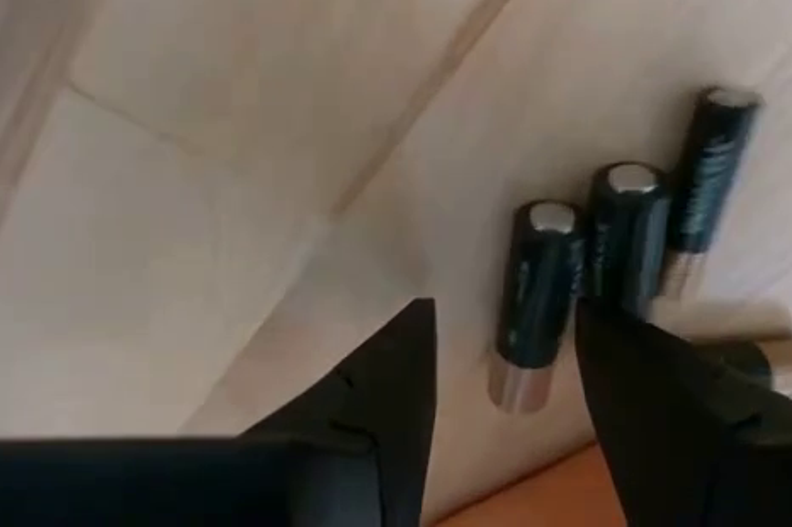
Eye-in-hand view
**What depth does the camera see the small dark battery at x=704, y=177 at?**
9.9 cm

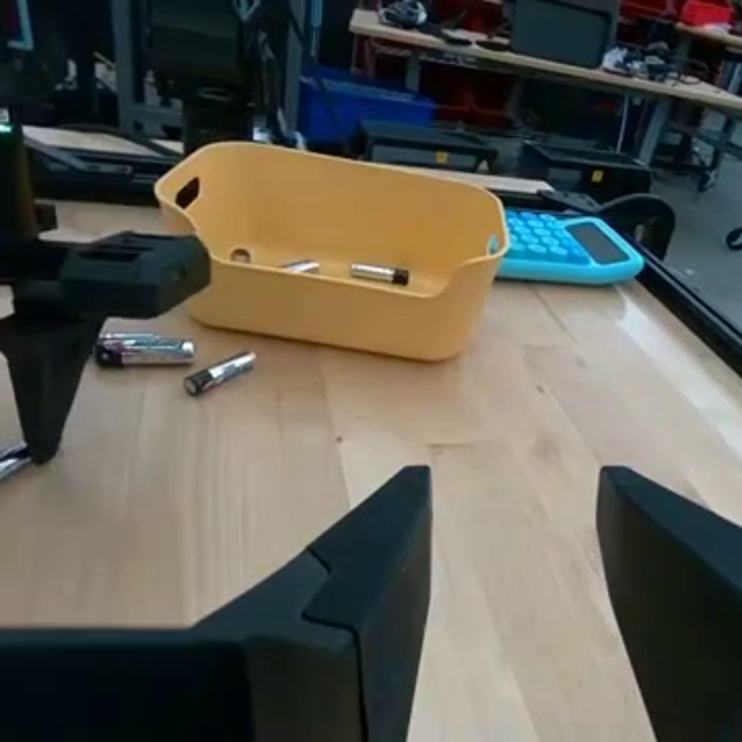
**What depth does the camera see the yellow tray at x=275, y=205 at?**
49.0 cm

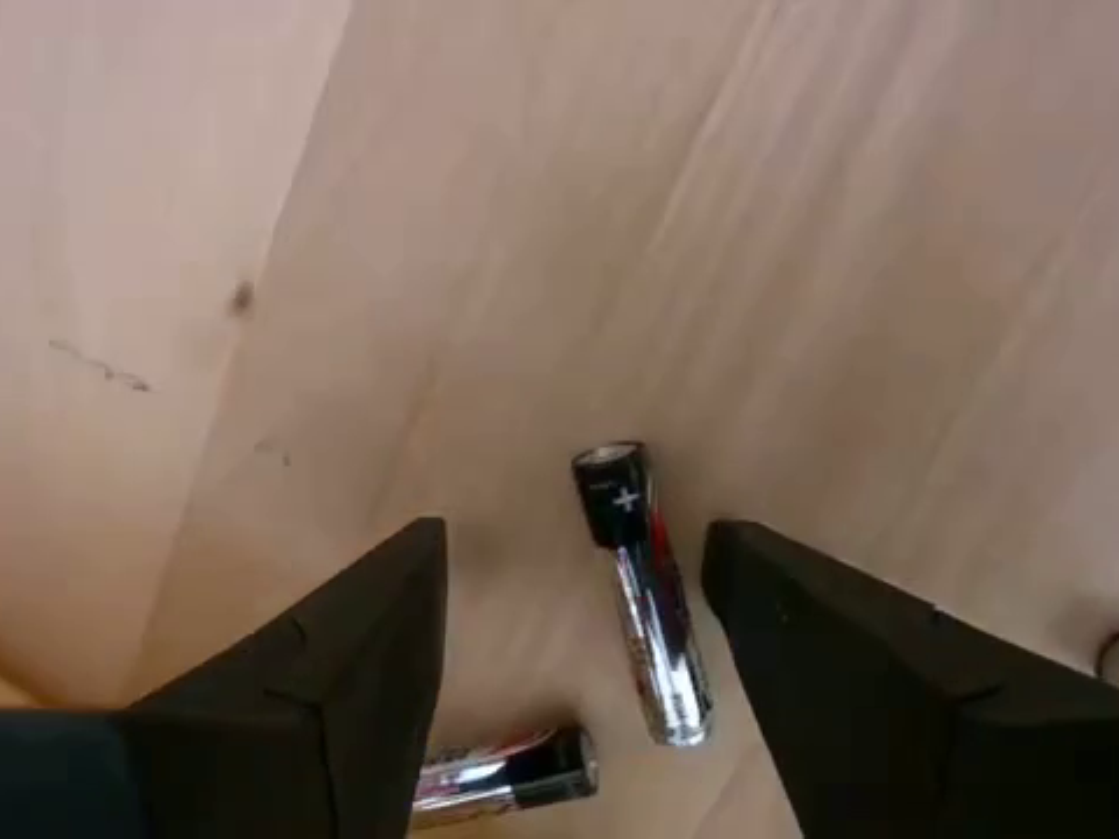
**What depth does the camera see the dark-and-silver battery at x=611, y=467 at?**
9.7 cm

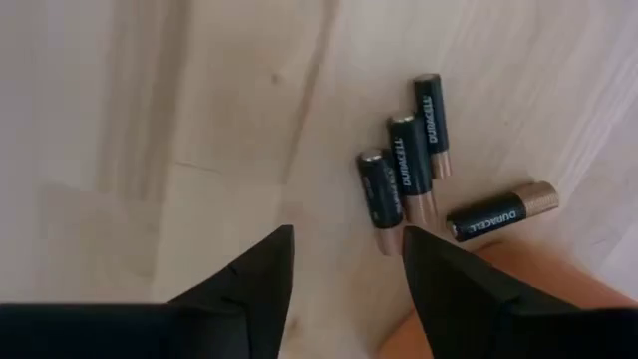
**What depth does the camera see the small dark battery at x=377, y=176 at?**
13.4 cm

